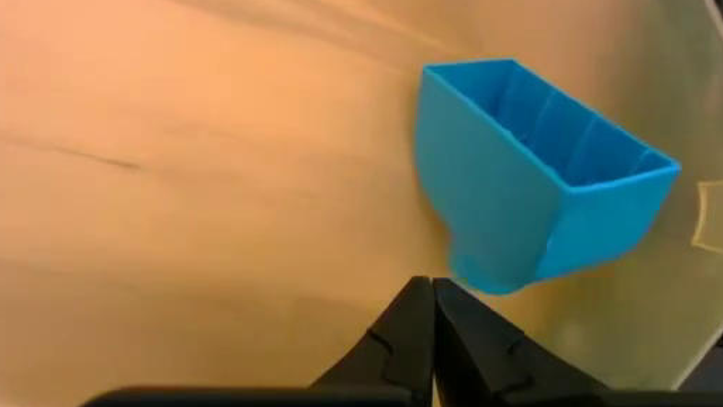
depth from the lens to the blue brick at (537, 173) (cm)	10
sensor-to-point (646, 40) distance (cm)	17
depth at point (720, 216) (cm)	13
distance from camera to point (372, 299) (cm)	15
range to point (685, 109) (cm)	15
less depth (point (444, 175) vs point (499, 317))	point (499, 317)
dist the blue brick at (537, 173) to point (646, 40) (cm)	12
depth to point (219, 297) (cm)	13
